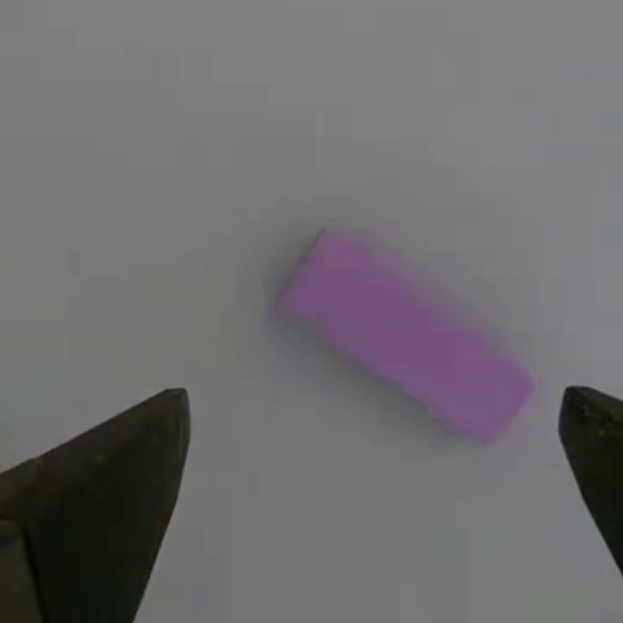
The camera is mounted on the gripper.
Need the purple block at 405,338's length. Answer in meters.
I'd guess 0.074 m.
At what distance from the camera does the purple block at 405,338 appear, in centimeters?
I'd say 15.4 cm.
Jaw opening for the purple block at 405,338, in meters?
roughly 0.027 m
